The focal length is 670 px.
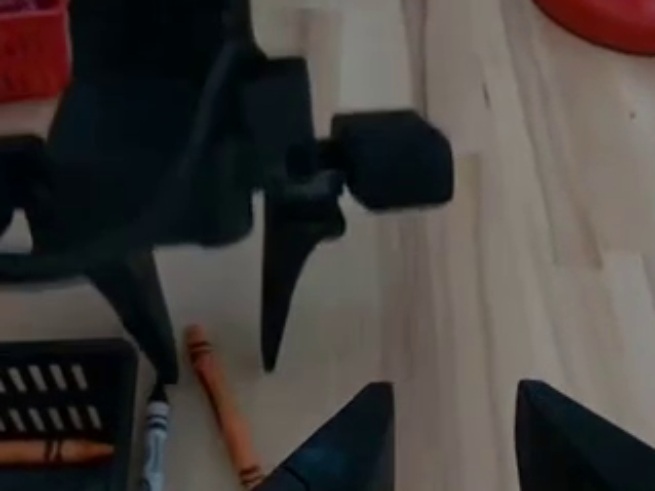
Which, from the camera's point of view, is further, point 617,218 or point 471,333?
point 617,218

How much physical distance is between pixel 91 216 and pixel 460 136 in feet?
0.834

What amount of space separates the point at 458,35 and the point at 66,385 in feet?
1.098

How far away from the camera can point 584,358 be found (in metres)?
0.299

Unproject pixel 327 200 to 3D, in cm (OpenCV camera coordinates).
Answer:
(0.1, -1.6, 24.3)

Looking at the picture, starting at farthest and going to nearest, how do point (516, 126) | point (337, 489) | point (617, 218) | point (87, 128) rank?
1. point (516, 126)
2. point (617, 218)
3. point (87, 128)
4. point (337, 489)

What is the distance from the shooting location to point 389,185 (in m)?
0.231

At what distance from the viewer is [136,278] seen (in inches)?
9.97

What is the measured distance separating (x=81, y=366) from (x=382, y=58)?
10.94 inches

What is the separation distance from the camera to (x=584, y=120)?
405mm

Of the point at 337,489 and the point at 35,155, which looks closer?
the point at 337,489

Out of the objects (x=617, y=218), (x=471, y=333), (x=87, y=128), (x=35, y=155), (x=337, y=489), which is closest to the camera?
(x=337, y=489)

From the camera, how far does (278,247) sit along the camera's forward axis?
0.248 meters

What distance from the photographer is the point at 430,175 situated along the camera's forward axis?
0.231 meters

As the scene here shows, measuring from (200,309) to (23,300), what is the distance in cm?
7.6

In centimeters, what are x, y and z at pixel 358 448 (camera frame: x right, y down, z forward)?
(0.4, 2.4, 7.8)

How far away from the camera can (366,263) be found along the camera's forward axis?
0.327m

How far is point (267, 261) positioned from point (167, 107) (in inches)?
3.33

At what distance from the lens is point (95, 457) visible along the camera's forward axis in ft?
0.840

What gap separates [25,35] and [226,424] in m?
0.228

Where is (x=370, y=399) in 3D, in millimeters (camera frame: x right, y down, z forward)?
(6, 22, 95)

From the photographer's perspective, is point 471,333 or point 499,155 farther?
point 499,155

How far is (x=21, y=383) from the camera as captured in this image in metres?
0.241
